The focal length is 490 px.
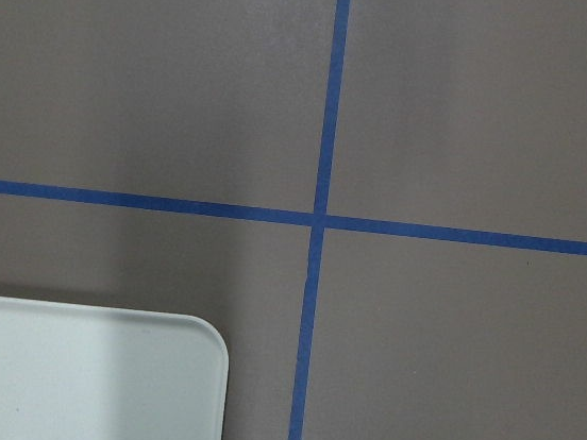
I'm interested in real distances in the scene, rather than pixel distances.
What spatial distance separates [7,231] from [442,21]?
1.209ft

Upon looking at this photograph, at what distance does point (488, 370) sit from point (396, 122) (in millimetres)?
204

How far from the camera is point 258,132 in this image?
375 mm

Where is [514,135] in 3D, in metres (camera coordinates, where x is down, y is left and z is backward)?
(-0.065, -0.170, -0.377)

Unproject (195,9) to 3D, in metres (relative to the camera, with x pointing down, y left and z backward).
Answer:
(-0.161, 0.075, -0.375)

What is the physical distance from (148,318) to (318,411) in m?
0.148

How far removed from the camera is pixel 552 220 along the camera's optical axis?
1.238 feet

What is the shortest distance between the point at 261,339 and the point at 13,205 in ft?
0.702

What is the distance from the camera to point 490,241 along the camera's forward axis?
377 mm

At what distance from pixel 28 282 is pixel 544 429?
414mm

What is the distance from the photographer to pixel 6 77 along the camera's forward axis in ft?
1.227

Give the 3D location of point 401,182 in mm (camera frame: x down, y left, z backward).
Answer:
(-29, -83, -376)

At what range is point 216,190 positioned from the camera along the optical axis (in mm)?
375

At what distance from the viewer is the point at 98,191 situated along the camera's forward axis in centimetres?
37.3

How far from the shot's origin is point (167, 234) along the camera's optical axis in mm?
374

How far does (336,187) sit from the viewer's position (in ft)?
1.233

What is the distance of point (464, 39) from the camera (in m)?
0.377

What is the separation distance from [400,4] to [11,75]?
0.990 feet
